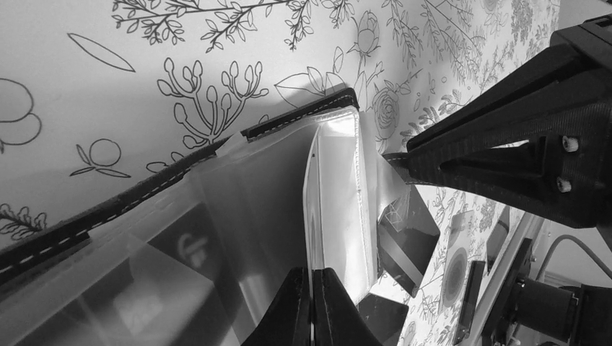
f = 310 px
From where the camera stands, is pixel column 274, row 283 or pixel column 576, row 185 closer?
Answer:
Pixel column 274, row 283.
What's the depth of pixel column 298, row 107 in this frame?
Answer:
117 mm.
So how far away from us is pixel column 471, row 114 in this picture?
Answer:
142 mm.
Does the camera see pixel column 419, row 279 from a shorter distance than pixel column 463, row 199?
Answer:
Yes.
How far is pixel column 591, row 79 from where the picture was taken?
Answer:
110 mm.
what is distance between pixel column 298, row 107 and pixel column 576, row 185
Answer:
117 mm.
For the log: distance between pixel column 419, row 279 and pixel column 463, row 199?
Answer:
86 mm.
